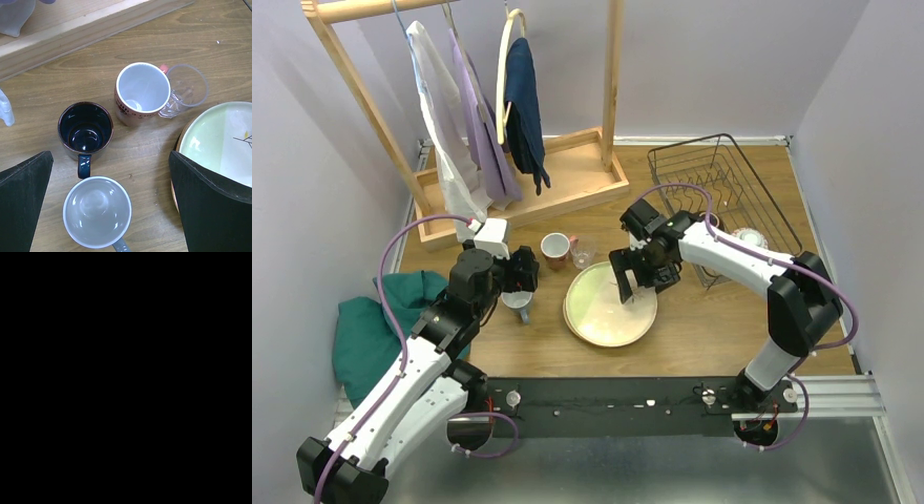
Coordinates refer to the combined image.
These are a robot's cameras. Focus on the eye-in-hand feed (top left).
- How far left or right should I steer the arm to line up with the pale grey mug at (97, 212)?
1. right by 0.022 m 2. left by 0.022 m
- 2
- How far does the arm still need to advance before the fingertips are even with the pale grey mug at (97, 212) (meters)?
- 0.013 m
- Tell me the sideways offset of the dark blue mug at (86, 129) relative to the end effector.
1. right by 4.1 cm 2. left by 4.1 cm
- 2
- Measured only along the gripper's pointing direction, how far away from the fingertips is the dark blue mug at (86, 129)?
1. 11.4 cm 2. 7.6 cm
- 1
